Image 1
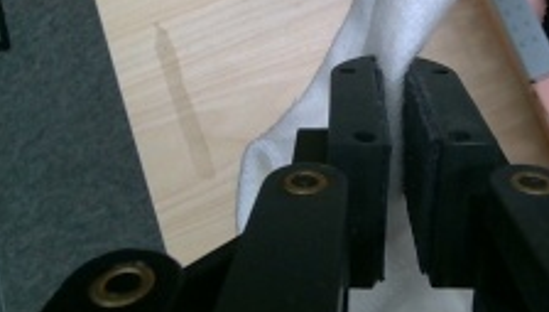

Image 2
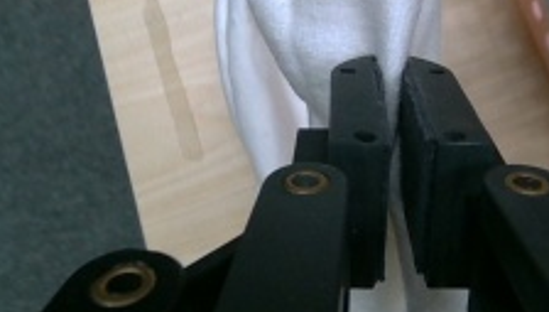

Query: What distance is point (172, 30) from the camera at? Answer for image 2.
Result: 26.5 centimetres.
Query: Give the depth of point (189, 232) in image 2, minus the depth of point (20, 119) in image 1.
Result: -82.9 centimetres.
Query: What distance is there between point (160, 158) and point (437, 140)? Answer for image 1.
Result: 22.9 centimetres.
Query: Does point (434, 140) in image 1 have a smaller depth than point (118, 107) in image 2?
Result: Yes.
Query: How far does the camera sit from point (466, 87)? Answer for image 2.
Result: 22.9 centimetres.
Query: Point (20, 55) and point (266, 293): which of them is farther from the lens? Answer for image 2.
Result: Point (20, 55).
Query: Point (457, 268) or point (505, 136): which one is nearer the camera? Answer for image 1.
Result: Point (457, 268).
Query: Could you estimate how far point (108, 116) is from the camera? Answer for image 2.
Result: 99.0 centimetres.
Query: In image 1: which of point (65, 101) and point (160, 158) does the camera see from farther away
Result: Point (65, 101).
